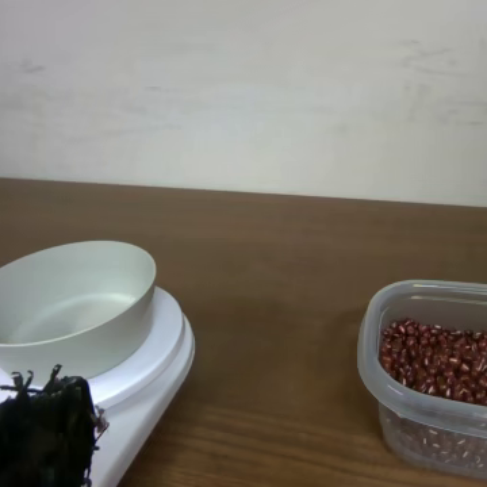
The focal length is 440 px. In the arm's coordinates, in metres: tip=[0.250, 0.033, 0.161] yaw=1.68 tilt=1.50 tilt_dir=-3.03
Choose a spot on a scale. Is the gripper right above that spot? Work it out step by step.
Scale: at (134, 390)
Where the gripper would land: below the picture
Error right in the picture ~ -0.116 m
Error up in the picture ~ 0.134 m
Picture right, in the arm's axes = (cos(yaw), sin(yaw)) = (cos(1.68), sin(1.68)) = (-0.109, 0.994)
Picture up, in the arm's axes = (-sin(yaw), cos(yaw)) = (-0.994, -0.109)
Move = error right * picture right + error up * picture up = -0.116 * (-0.109, 0.994) + 0.134 * (-0.994, -0.109) = (-0.121, -0.130) m
New position = tip + move = (0.250, 0.033) + (-0.121, -0.130) = (0.129, -0.097) m
Distance to move = sqrt((-0.121)**2 + (-0.130)**2) = 0.178 m
Lined up (within 0.02 m)? 0.178 >= 0.02, so no
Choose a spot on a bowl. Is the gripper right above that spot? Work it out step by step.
Bowl: at (53, 310)
Where the gripper would land: below the picture
Error right in the picture ~ -0.200 m
Error up in the picture ~ 0.201 m
Picture right, in the arm's axes = (cos(yaw), sin(yaw)) = (cos(1.68), sin(1.68)) = (-0.109, 0.994)
Picture up, in the arm's axes = (-sin(yaw), cos(yaw)) = (-0.994, -0.109)
Move = error right * picture right + error up * picture up = -0.200 * (-0.109, 0.994) + 0.201 * (-0.994, -0.109) = (-0.178, -0.221) m
New position = tip + move = (0.250, 0.033) + (-0.178, -0.221) = (0.072, -0.188) m
Distance to move = sqrt((-0.178)**2 + (-0.221)**2) = 0.284 m
Lined up (within 0.02 m)? 0.284 >= 0.02, so no
